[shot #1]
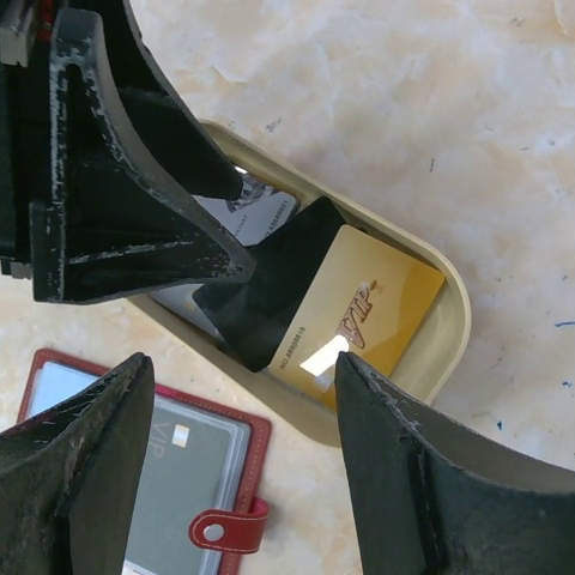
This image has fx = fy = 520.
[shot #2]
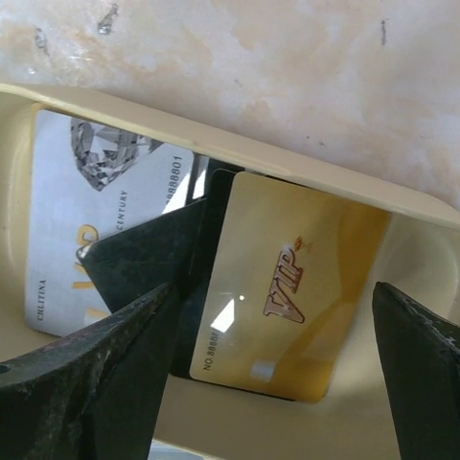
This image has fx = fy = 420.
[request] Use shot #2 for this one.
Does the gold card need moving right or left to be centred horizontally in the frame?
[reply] Left
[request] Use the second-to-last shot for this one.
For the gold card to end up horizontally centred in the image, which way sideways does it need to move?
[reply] Left
